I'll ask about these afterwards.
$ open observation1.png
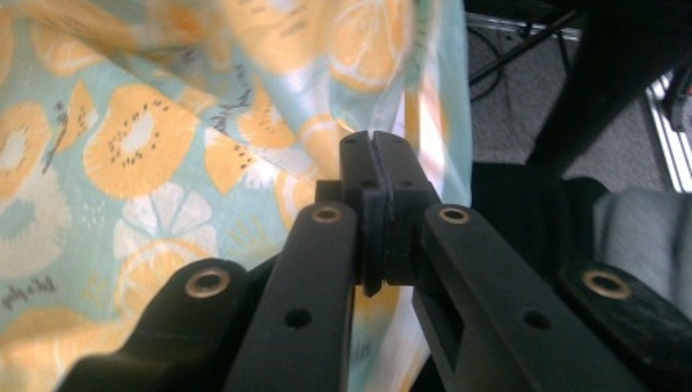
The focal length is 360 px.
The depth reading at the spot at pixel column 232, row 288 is six centimetres.
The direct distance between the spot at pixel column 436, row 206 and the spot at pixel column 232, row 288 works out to five centimetres.
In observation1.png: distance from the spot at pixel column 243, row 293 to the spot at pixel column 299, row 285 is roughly one centimetre
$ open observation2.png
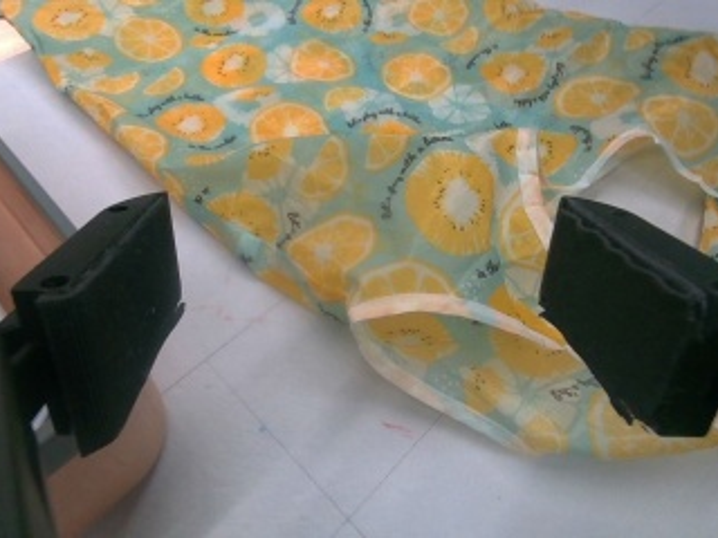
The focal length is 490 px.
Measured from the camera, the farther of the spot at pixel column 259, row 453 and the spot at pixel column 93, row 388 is the spot at pixel column 259, row 453.
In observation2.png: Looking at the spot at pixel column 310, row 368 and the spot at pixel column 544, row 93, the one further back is the spot at pixel column 544, row 93.
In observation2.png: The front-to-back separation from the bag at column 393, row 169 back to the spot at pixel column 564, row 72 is thirteen centimetres.
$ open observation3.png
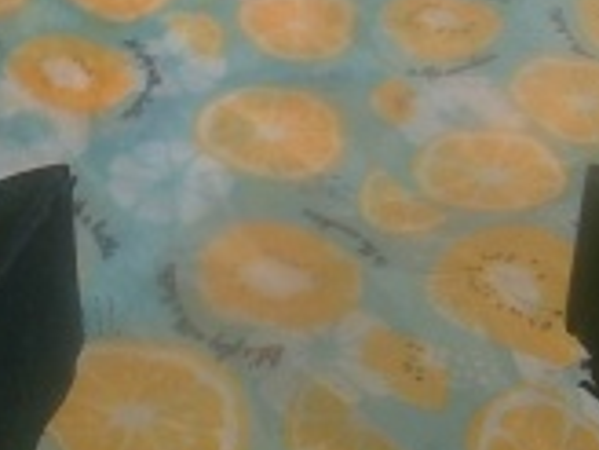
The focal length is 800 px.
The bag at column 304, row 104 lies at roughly twenty-nine centimetres from the camera.
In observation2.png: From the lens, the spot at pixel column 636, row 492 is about twenty centimetres away.
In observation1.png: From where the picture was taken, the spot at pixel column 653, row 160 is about one hundred five centimetres away.
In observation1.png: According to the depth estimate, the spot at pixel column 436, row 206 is eight centimetres from the camera.
